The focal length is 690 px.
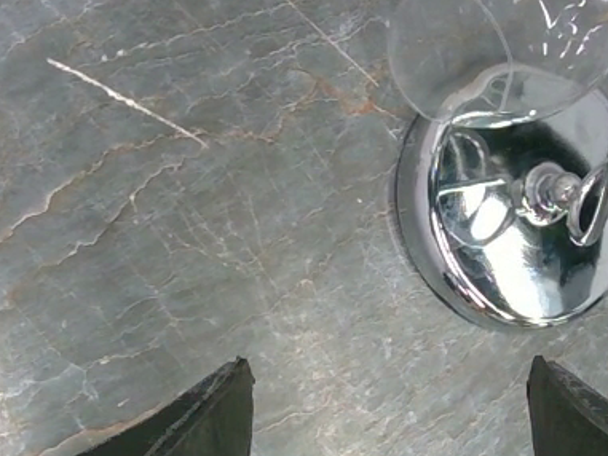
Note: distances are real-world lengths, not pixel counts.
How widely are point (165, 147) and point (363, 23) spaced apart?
11.3cm

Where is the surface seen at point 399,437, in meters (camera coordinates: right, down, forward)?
(0.048, 0.106, 0.340)

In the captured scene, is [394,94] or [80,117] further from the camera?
[394,94]

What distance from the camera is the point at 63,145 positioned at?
0.30 meters

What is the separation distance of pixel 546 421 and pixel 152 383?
214 millimetres

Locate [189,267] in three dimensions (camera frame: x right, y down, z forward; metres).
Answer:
(-0.049, 0.018, 0.312)

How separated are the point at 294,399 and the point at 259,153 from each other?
0.12 m

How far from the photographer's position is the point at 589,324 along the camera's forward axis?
1.244 feet

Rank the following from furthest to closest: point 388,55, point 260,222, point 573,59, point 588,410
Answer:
point 388,55, point 260,222, point 573,59, point 588,410

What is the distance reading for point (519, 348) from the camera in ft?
1.19

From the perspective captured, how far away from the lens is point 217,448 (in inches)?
4.63

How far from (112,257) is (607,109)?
0.863 feet

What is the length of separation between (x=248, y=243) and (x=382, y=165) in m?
0.08

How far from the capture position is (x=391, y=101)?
1.131 ft

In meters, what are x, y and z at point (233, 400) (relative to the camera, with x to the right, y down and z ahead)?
(-0.013, 0.033, 0.131)

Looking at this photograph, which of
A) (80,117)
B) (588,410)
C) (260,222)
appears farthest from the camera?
(260,222)

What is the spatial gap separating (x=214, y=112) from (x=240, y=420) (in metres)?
0.20

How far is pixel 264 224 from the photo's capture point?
32.3 centimetres

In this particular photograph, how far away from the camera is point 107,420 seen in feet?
0.98

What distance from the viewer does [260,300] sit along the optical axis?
32.1cm

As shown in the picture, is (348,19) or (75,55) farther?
(348,19)

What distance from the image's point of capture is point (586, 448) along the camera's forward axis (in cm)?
9.8

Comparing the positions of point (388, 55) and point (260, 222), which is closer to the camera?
point (260, 222)
